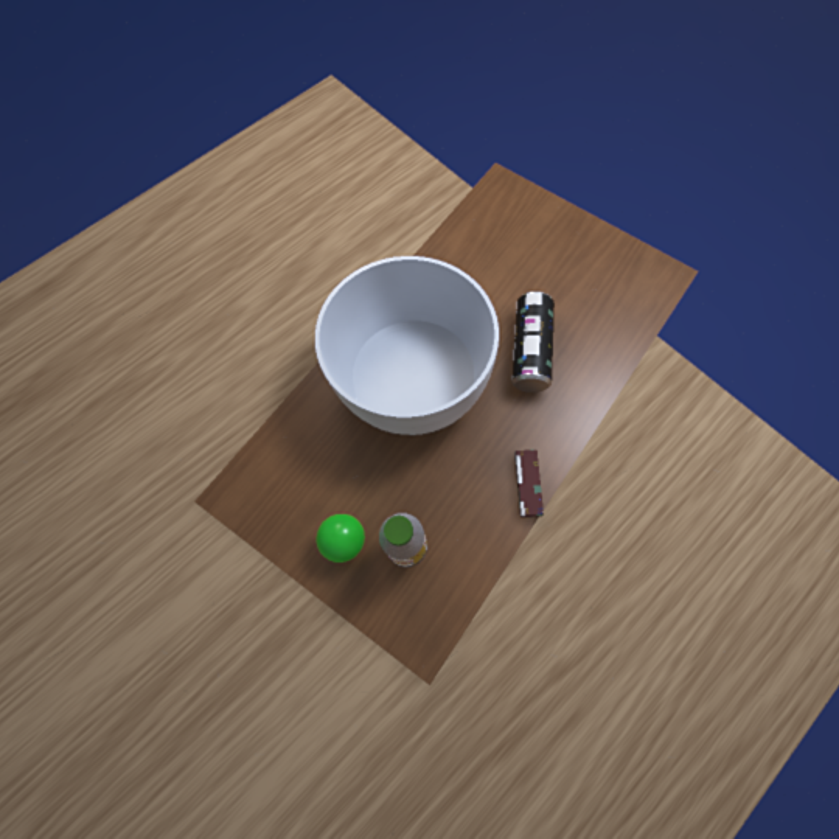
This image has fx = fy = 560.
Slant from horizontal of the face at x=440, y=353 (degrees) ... 0
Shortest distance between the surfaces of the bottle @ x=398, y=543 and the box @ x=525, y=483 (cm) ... 12
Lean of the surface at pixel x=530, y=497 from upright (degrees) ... 90
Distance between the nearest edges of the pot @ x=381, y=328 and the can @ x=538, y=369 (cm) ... 4
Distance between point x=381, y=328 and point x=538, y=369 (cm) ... 23
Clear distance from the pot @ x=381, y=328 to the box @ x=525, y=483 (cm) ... 8
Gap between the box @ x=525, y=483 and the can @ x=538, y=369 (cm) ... 8
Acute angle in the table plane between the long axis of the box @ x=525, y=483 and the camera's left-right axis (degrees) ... 89
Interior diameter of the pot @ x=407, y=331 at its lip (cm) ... 21
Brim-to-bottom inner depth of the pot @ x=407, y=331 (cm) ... 11
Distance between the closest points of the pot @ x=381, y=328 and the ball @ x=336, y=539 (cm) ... 11
